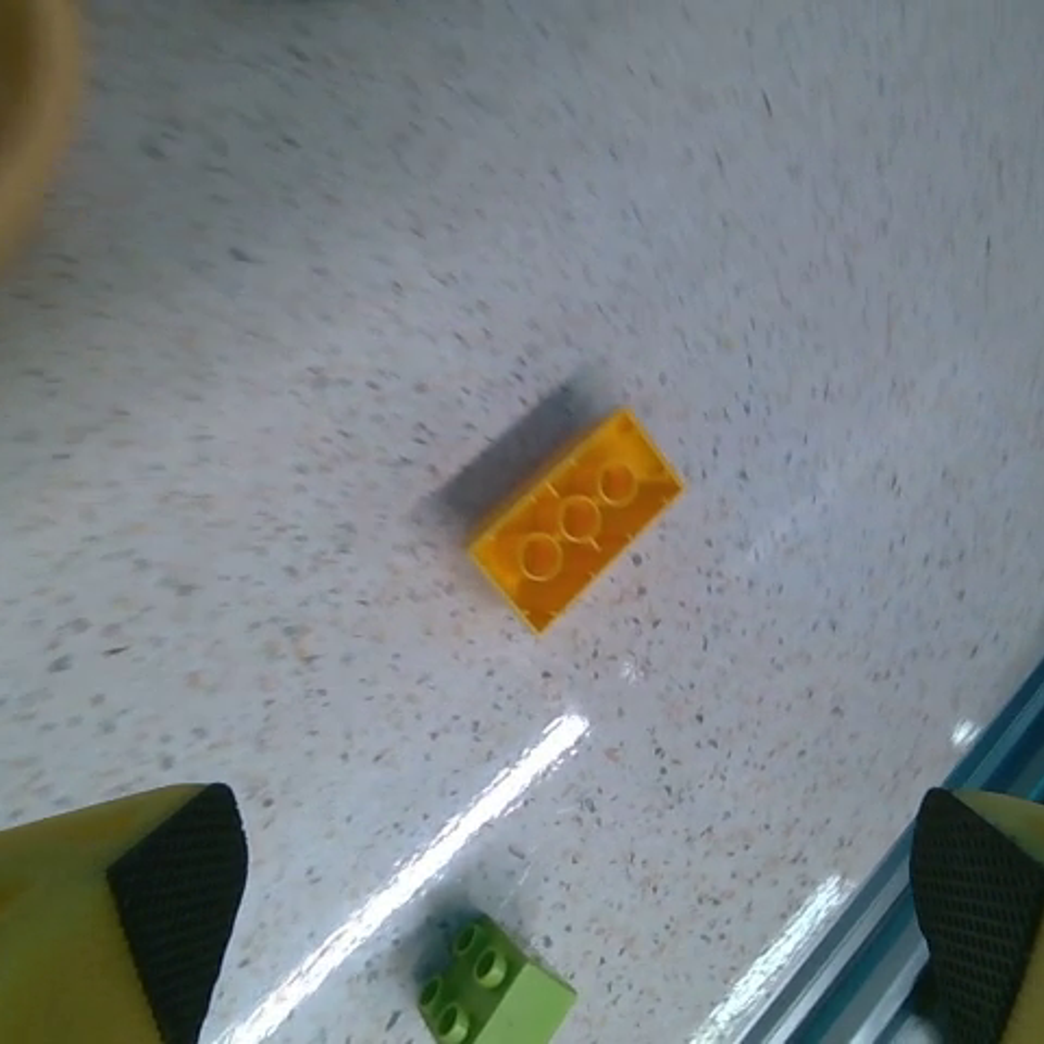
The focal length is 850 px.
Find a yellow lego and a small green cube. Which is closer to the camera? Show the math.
Yellow lego: at (588, 505), depth ≈ 23.9 cm
Small green cube: at (494, 999), depth ≈ 21.4 cm
Depths: 21.4 < 23.9
Closer: small green cube
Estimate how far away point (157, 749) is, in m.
0.208
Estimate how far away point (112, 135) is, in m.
0.207
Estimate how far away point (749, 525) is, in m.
0.289
